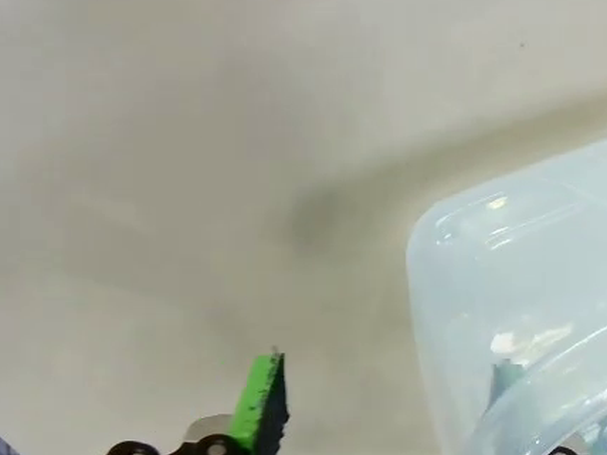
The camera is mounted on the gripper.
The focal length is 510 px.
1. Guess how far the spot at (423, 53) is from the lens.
142mm.
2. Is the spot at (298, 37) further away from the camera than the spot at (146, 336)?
No.
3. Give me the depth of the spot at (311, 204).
162mm.
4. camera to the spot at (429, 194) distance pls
165mm.
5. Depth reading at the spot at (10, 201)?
145mm.
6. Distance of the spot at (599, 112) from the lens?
158mm.
